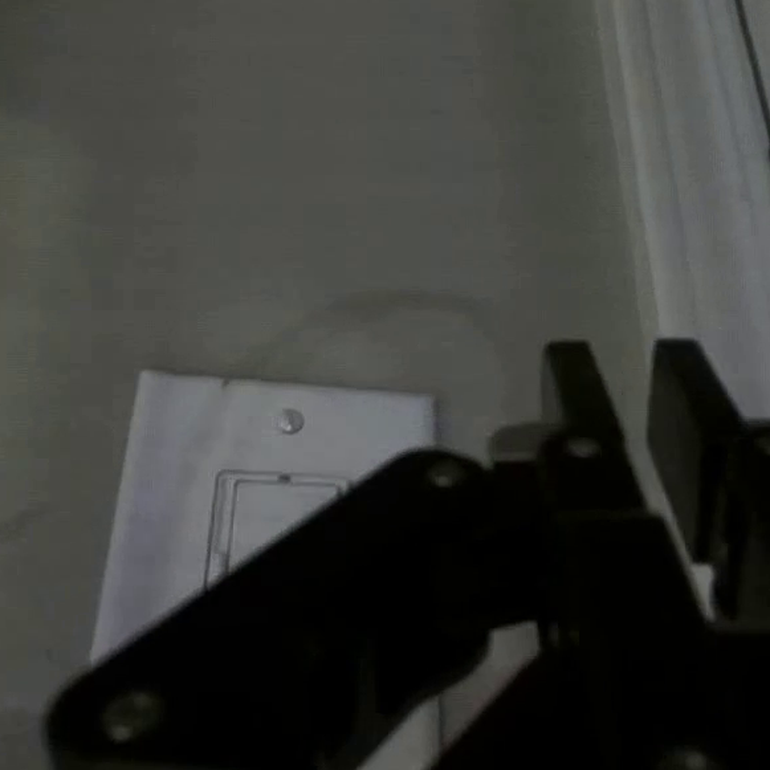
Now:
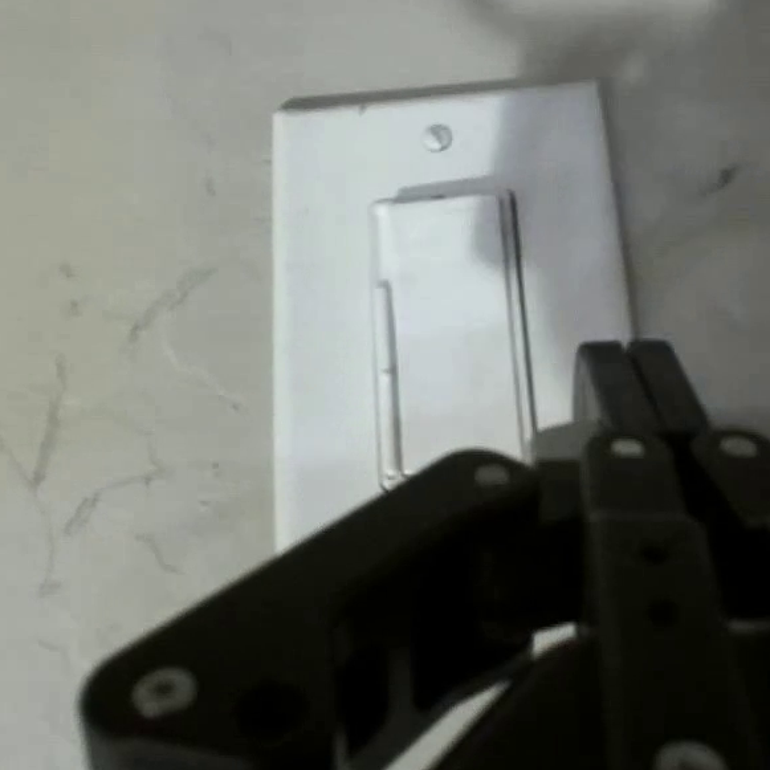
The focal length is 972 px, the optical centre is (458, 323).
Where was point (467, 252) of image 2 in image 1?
hidden
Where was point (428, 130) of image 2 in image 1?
[283, 413]
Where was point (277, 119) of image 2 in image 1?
[144, 377]
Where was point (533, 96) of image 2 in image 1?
[378, 399]
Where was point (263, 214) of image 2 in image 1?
[113, 462]
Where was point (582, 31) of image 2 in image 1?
[425, 350]
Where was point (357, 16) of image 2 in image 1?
[234, 298]
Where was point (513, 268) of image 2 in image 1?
hidden
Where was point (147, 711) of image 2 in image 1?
on the gripper
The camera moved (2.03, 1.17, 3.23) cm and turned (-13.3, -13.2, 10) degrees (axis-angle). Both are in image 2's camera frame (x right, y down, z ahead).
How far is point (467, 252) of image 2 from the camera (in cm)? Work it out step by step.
In image 1: hidden, so can't triangulate
Depth: about 22.4 cm
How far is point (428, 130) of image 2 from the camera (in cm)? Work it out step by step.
In image 1: (283, 413)
Lens distortion: small
Corrected for the turn = (283, 413) rotated by (13.3, 13.2, -10) degrees = (507, 196)
Parallax in x = 507 - 428 = 79 px
Pixels from centre = 507 - 458 = 49 px
Depth = (focal length * move right - pixels from centre * move ahead) / parallax = (972 * 2.03 - 49 * 3.23) / 79 = (1973.16 - 158.27) / 79 = 1814.89 / 79 = 23.0 cm
